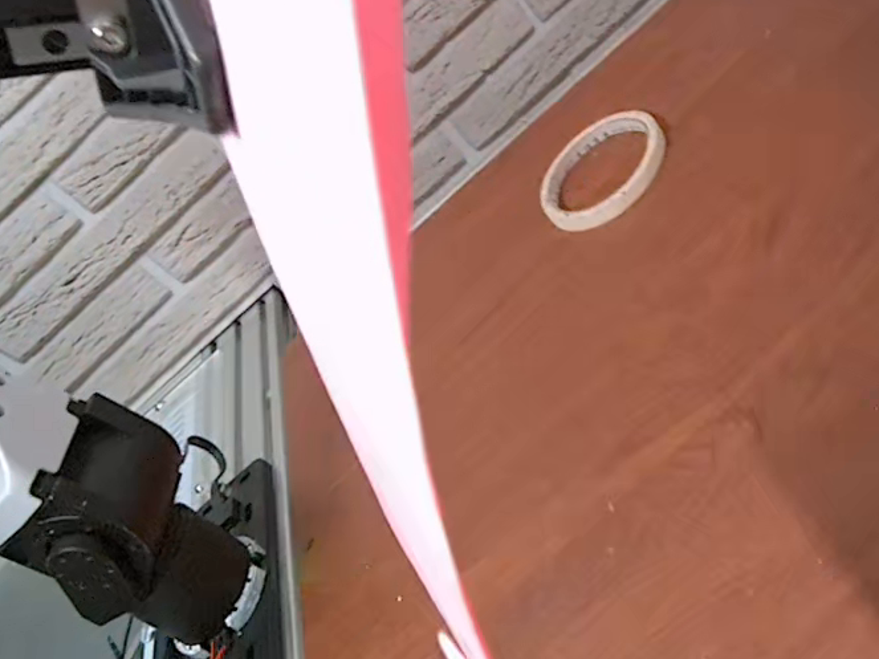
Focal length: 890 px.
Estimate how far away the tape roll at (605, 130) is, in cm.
56.9
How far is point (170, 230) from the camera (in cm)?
74.2
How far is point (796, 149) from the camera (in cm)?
49.0
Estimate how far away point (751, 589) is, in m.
0.352
